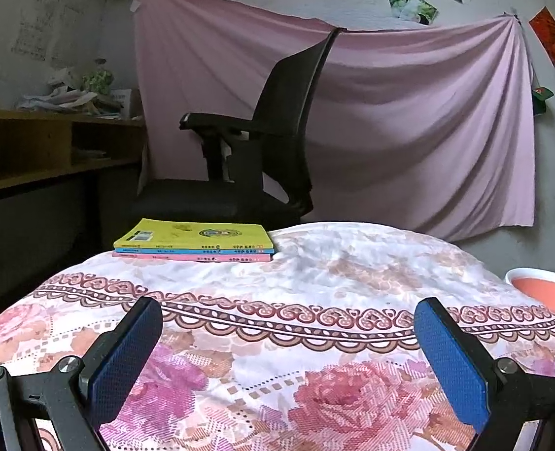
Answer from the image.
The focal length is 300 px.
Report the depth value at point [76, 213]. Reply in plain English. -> Close to 106 cm.
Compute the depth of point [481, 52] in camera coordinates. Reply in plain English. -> I'd say 102 cm.
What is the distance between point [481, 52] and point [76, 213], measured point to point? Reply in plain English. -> It comes to 197 cm.
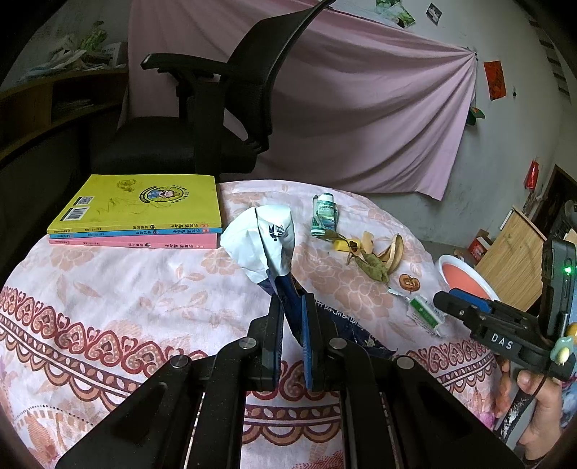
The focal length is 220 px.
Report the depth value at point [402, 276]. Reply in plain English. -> Close to 24 cm.
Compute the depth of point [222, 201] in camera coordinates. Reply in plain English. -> I'd say 26 cm.
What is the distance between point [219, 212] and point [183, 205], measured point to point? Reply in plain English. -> It comes to 4 cm.
